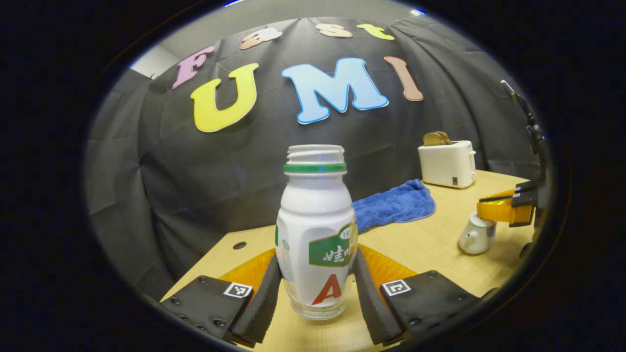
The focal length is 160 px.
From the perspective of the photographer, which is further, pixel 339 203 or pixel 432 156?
pixel 432 156

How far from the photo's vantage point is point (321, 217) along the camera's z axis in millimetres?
79

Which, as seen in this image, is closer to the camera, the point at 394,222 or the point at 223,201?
the point at 394,222

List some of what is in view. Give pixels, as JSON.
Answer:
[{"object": "small white ceramic teapot", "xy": [475, 237]}, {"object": "water bottle", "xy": [317, 230]}]

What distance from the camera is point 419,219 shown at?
0.332 metres

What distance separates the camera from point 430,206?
1.133 ft

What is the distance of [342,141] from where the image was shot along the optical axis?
0.545m

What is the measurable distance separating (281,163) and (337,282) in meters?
0.497

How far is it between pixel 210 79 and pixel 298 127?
0.544 m

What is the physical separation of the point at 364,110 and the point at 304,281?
62.2 cm

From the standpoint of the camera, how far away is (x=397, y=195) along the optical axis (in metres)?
0.471

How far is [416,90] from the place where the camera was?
54.2 cm

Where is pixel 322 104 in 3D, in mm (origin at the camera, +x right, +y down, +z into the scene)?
(32, -315, 520)

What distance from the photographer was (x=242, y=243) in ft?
1.537

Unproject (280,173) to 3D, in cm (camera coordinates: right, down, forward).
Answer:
(-11.9, -2.2, 54.6)

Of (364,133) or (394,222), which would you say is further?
(364,133)

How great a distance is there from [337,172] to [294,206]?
31 millimetres

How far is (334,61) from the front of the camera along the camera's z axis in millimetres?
501
